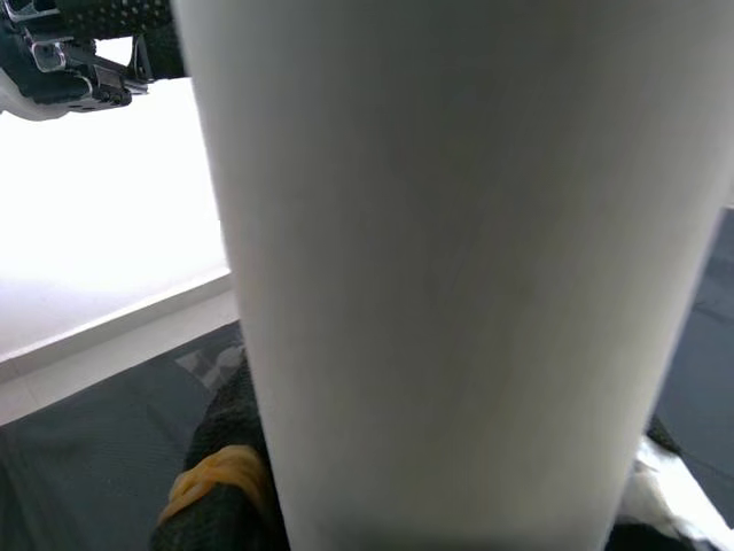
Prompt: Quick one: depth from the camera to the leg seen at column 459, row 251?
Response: 1.8in

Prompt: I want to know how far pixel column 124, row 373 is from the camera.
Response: 12.1in

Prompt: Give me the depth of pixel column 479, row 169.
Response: 1.7in

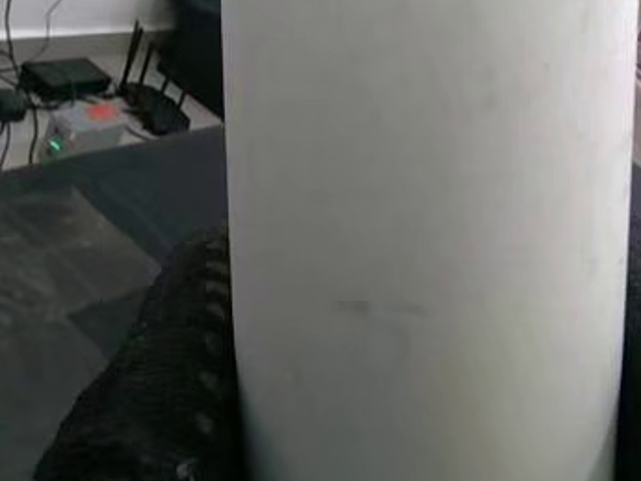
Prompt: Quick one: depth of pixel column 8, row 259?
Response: 10.3in

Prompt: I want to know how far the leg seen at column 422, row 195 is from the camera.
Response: 2.1in

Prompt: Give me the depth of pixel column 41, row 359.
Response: 9.3in

